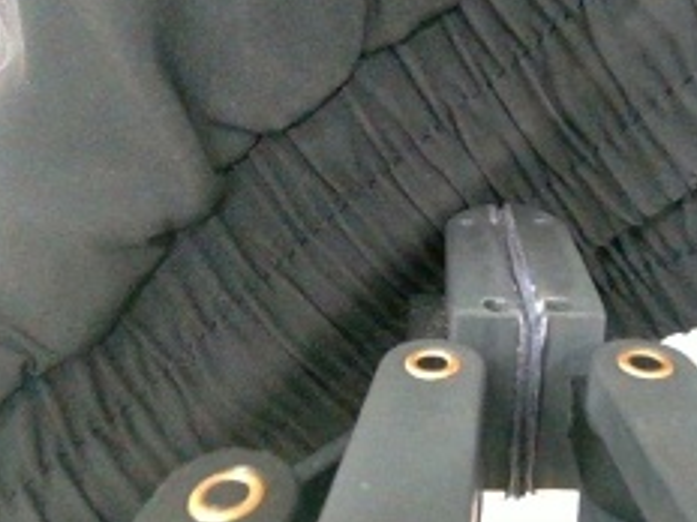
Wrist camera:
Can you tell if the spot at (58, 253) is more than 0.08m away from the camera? Yes.
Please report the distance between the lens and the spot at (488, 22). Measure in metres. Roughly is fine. Roughly 0.10m.
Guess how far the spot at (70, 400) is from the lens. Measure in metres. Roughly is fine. 0.12m or so.
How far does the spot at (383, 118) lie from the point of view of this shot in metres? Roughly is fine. About 0.10m.
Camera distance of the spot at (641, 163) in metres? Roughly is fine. 0.09m.
